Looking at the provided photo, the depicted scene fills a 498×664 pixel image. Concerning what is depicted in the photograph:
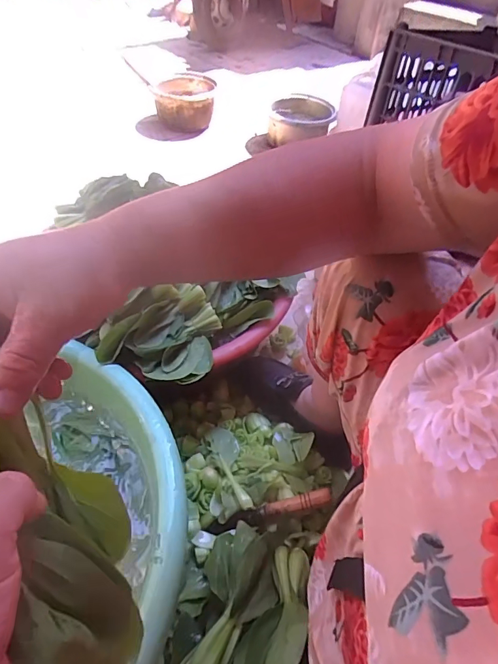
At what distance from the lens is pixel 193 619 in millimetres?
532

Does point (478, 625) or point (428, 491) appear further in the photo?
point (428, 491)

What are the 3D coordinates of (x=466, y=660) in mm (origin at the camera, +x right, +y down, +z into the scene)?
(78, 118, 151)

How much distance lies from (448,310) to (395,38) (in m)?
0.73

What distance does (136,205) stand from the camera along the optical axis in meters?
0.26

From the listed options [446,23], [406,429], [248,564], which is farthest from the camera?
[446,23]

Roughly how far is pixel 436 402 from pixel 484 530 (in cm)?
6.0

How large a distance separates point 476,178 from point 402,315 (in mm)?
145

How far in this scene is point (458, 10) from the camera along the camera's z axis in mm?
1971

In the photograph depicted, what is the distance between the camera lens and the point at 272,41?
2219 mm

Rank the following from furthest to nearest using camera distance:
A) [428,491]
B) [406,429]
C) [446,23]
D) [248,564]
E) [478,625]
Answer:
[446,23] > [248,564] > [406,429] > [428,491] > [478,625]

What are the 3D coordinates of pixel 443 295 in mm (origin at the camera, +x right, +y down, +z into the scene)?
(166, -32, 357)

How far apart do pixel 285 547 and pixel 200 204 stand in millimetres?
500

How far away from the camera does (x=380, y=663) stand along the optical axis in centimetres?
18.3

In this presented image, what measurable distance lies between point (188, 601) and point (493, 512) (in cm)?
51.8

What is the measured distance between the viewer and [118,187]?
2.424 feet

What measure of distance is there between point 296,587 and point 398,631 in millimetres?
391

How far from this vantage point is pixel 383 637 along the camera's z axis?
185 millimetres

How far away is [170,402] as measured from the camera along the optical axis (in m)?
0.78

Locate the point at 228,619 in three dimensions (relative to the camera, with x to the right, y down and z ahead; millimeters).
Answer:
(-24, 342, 496)

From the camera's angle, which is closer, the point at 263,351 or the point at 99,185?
the point at 99,185

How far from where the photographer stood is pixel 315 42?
2.34 meters

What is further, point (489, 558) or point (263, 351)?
point (263, 351)
